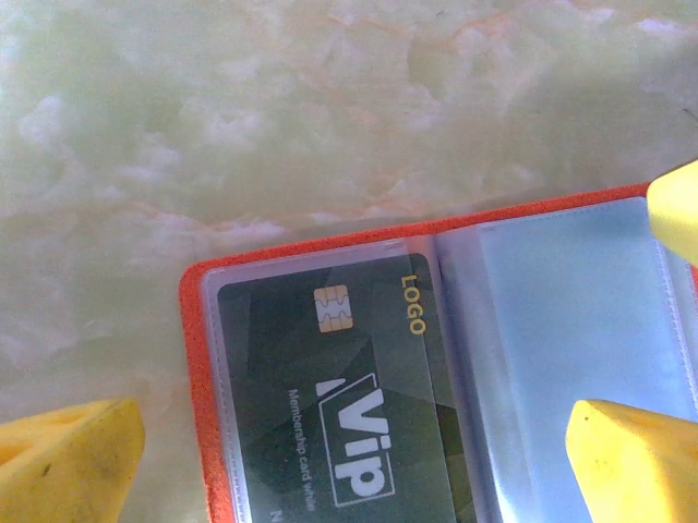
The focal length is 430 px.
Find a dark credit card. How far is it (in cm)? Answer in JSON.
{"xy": [347, 438], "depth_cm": 11.1}
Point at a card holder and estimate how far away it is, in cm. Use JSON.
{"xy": [573, 307], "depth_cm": 12.8}
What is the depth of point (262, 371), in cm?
10.9
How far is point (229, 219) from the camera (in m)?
0.120
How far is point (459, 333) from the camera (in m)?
0.126
